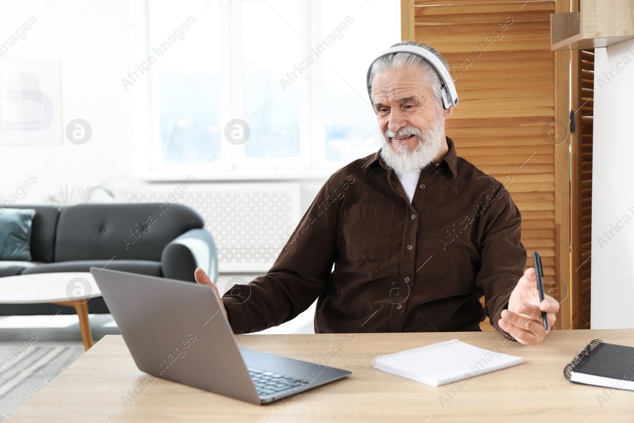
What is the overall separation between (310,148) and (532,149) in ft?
9.70

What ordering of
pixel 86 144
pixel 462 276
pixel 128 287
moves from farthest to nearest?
pixel 86 144 > pixel 462 276 > pixel 128 287

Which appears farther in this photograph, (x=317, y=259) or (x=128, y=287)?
(x=317, y=259)

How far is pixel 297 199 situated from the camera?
4.72m

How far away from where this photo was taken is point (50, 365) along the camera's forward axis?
9.16ft

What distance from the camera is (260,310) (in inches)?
53.2

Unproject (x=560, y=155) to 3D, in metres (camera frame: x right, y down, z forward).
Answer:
(0.91, -0.21, 2.11)

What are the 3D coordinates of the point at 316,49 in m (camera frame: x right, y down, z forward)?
(0.00, -1.39, 4.82)

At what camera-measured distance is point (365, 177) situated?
1.62m

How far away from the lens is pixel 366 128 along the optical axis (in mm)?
4938

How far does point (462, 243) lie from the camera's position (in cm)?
145

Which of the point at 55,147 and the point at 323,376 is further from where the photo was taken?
the point at 55,147

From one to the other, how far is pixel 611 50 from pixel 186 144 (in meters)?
3.99

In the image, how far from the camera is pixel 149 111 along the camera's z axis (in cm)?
505

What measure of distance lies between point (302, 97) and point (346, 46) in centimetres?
57

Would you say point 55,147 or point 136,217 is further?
point 55,147

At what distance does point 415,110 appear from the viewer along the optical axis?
61.9 inches

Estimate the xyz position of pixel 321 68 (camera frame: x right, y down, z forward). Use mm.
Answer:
(36, -1230, 4852)

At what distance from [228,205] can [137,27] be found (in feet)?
5.80

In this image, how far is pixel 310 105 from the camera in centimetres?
492

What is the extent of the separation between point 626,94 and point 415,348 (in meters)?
1.03

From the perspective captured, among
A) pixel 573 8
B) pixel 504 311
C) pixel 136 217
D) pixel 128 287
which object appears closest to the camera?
pixel 128 287

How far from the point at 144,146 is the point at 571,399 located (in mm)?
4706
